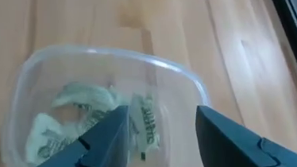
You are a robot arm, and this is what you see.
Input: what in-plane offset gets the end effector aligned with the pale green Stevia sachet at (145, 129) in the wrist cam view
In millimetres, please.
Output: left: 10, down: 53
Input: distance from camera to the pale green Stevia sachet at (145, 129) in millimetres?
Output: 199
